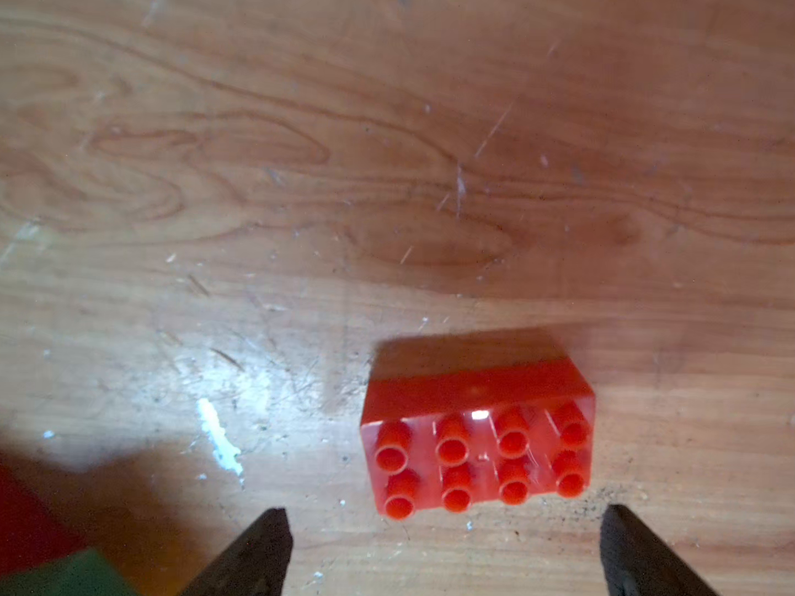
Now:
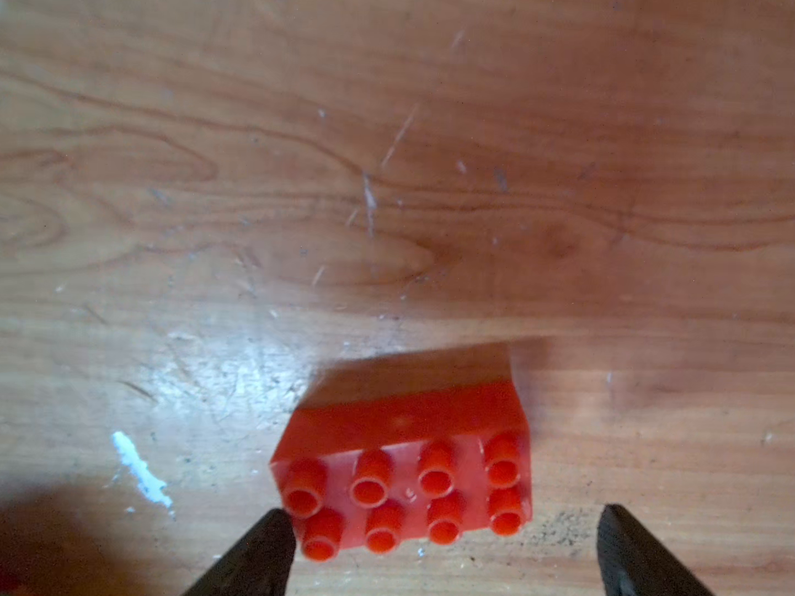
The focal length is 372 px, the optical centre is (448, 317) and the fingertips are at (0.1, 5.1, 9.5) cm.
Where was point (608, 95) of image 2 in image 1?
[676, 102]
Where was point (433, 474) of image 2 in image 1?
[512, 435]
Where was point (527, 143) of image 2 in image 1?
[603, 141]
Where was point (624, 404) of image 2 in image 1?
[667, 384]
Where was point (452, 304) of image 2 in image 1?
[523, 285]
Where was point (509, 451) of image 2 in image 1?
[580, 416]
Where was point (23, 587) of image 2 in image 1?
[87, 554]
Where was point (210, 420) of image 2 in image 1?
[290, 390]
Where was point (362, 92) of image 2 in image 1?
[465, 91]
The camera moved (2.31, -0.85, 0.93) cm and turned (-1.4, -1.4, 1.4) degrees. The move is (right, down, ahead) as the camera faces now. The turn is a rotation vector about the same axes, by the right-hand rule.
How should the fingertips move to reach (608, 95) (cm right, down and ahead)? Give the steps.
In image 1: (676, 102)
Lens distortion: small
With the camera's turn undone = (676, 102) rotated by (1.4, 1.4, -1.4) degrees = (687, 80)
Disparity in x = 687 - 608 = 79 px
Pixels from centre = 687 - 448 = 239 px
Depth = (focal length · move right - pixels from centre · move ahead) / disparity = (372 · 2.31 - 239 · 0.93) / 79 = (859.32 - 222.27) / 79 = 637.05 / 79 = 8.1 cm
Right of the camera ≈ 3.5 cm
Down from the camera ≈ -4.5 cm
From the fingertips = (right, down, depth) - fingertips = (3.5, -4.5, 8.1) - (0.1, 5.1, 9.5) = (3.4, -9.6, -1.4) cm
Between the fingers? no
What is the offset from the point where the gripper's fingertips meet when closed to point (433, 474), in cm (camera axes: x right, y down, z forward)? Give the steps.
In image 1: (512, 435)
Lens distortion: small
With the camera's turn undone = (512, 435) rotated by (1.4, 1.4, -1.4) degrees = (524, 424)
Disparity in x = 524 - 433 = 91 px
Pixels from centre = 524 - 448 = 76 px
Depth = (focal length · move right - pixels from centre · move ahead) / disparity = (372 · 2.31 - 76 · 0.93) / 91 = (859.32 - 70.68) / 91 = 788.64 / 91 = 8.7 cm
Right of the camera ≈ -0.3 cm
Down from the camera ≈ 3.4 cm
From the fingertips = (right, down, depth) - fingertips = (-0.3, 3.4, 8.7) - (0.1, 5.1, 9.5) = (-0.4, -1.7, -0.8) cm
Between the fingers? no
